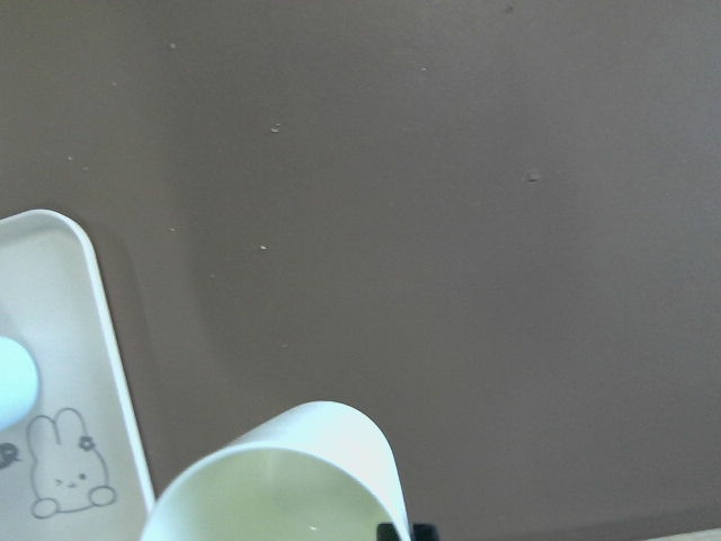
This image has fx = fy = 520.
Is the point at (356, 27) out past 61 centimetres from the camera?
(A) No
(B) Yes
Answer: A
How far off is the point at (453, 263) from whoever took this picture?
(A) 29.0 centimetres
(B) 14.9 centimetres
Answer: A
What's the spatial distance between the point at (453, 263) and the point at (503, 343)?
(A) 9.4 centimetres
(B) 5.1 centimetres
Answer: B
The point at (684, 264) and the point at (143, 436): how much farther off is the second one?
(A) 4.4 centimetres
(B) 9.3 centimetres
Answer: A
